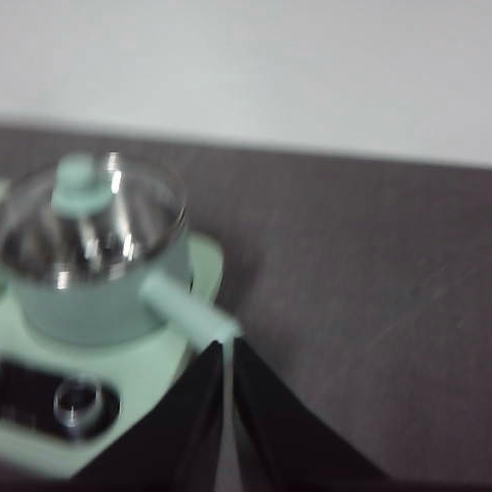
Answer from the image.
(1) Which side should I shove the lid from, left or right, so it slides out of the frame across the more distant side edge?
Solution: Left.
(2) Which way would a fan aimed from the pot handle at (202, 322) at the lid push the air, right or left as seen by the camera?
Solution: Left.
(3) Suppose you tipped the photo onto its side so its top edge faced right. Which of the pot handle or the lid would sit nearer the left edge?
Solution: The pot handle.
